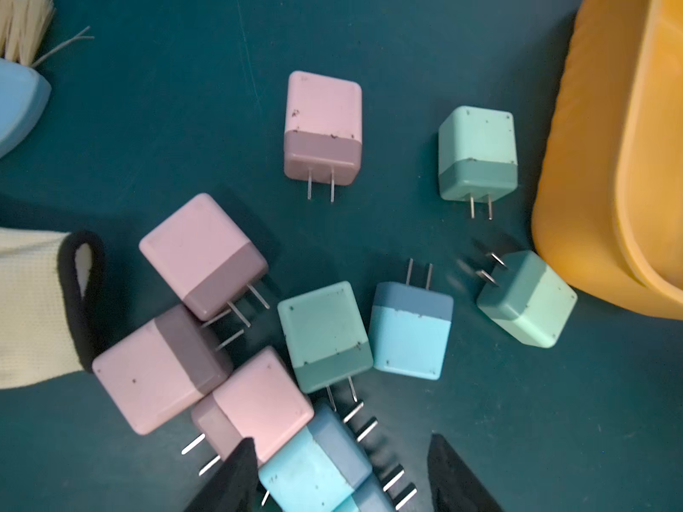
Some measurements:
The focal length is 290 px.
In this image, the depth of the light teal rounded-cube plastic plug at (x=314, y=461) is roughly 14 cm.
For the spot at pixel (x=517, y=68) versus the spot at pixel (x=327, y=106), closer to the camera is the spot at pixel (x=327, y=106).
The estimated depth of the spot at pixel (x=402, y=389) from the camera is 17 cm.
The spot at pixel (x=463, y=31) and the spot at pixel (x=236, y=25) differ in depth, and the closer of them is the spot at pixel (x=236, y=25).
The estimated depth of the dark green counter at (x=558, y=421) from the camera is 19 cm.
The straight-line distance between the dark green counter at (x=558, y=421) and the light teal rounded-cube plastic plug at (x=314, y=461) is 17 cm.
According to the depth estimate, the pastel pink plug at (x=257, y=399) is 13 cm from the camera.
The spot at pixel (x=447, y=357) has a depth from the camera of 18 cm.
